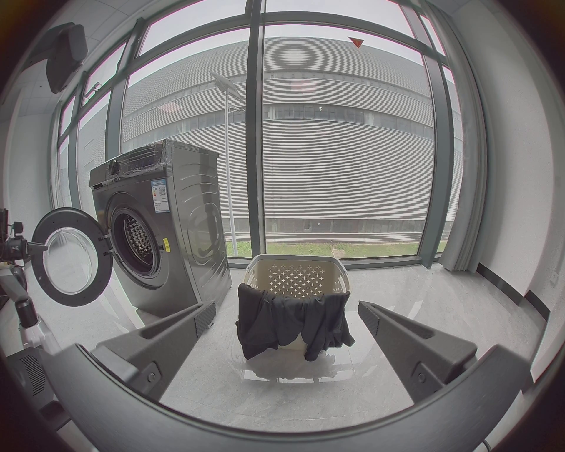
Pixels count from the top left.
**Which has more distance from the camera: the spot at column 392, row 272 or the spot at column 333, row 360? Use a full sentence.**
Ranking the spot at column 333, row 360 and the spot at column 392, row 272 by depth, the farther comes out as the spot at column 392, row 272.

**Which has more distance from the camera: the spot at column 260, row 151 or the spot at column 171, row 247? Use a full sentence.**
Ranking the spot at column 171, row 247 and the spot at column 260, row 151 by depth, the farther comes out as the spot at column 260, row 151.

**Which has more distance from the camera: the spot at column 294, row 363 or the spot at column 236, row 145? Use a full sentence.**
Ranking the spot at column 236, row 145 and the spot at column 294, row 363 by depth, the farther comes out as the spot at column 236, row 145.

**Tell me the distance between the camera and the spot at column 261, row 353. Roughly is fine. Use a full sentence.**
Relative to the camera, the spot at column 261, row 353 sits at a depth of 54 centimeters.

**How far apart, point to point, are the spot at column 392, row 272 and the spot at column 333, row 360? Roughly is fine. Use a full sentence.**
The spot at column 392, row 272 and the spot at column 333, row 360 are 88 centimeters apart.

